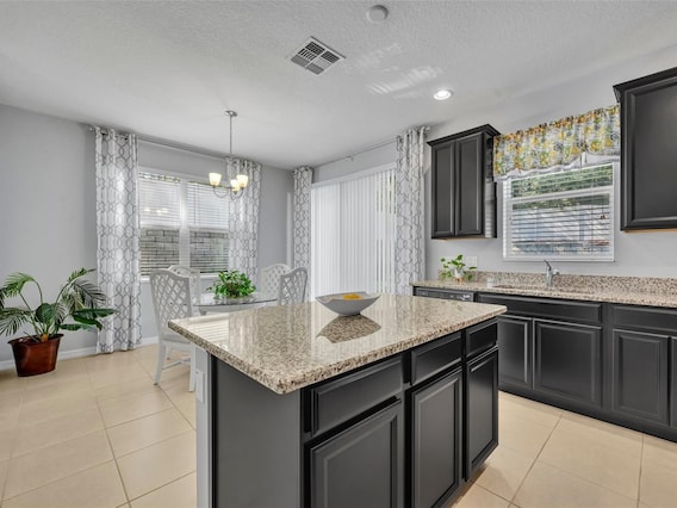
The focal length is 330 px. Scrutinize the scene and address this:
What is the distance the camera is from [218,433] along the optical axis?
1.17m

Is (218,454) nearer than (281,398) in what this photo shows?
No

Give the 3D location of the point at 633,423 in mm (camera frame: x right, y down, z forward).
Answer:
(2056, 1183, 2224)

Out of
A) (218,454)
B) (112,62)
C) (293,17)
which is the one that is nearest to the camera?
(218,454)

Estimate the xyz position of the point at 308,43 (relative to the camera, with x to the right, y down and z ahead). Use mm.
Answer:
(-219, -1553, 2468)

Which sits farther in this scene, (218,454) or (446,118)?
(446,118)

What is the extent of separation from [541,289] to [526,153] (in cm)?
130

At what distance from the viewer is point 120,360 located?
3.94 metres

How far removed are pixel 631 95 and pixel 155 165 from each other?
5.24 meters

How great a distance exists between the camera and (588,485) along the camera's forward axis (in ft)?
5.65

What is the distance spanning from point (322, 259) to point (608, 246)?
13.1 ft

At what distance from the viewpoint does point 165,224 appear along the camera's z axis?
190 inches

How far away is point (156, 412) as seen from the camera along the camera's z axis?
2.67 meters

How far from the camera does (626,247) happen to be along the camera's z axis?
8.62ft

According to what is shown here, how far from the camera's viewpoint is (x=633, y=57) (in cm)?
256

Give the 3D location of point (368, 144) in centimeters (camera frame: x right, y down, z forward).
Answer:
(45, -156, 475)

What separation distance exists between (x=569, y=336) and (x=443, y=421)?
1612 mm

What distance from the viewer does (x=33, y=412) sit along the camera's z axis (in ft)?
8.84

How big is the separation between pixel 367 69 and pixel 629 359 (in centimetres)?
293

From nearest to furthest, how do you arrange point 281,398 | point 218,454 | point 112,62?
point 281,398 → point 218,454 → point 112,62

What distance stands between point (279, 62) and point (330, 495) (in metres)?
2.90

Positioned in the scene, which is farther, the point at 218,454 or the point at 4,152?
the point at 4,152

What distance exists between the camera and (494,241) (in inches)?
136
